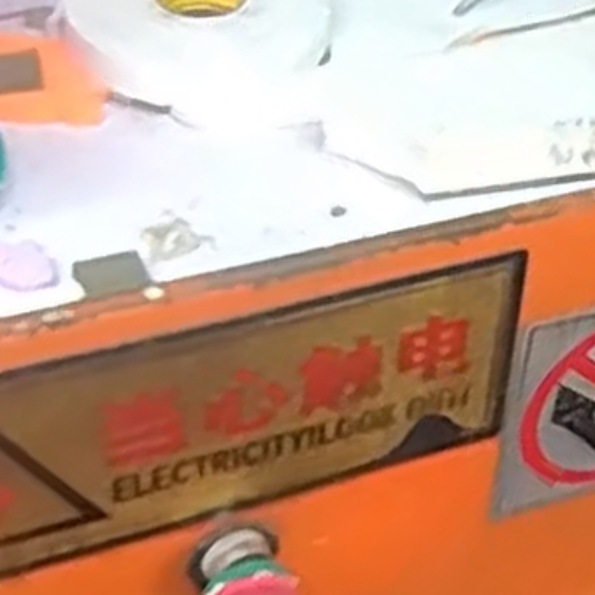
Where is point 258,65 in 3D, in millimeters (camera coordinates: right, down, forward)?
(-18, -104, 596)

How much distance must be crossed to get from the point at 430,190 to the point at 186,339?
0.122m

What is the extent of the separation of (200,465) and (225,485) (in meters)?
0.019

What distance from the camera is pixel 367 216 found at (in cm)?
54.5

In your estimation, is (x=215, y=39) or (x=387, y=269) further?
(x=215, y=39)

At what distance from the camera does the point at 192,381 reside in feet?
1.688

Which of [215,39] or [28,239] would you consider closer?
[28,239]

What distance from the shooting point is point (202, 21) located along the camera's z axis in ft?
1.987

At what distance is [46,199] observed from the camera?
21.51 inches

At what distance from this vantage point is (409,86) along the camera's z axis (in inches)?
22.89

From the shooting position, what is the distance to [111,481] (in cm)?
53.3

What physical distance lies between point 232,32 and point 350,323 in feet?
0.528

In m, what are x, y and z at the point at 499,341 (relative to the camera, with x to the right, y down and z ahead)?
(0.085, 0.018, 0.563)

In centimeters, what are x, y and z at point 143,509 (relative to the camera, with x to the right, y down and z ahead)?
(-6.1, 8.4, 55.4)

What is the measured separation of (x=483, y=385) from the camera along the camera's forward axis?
578mm

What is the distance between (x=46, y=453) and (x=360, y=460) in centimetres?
13.8

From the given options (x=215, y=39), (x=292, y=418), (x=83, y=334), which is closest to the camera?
(x=83, y=334)

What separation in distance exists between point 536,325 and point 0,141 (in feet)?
0.777

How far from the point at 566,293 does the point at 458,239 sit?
67mm

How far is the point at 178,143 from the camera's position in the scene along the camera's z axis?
0.577m

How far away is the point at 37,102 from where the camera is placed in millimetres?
589

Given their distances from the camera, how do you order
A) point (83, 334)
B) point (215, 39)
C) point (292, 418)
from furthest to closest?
point (215, 39), point (292, 418), point (83, 334)
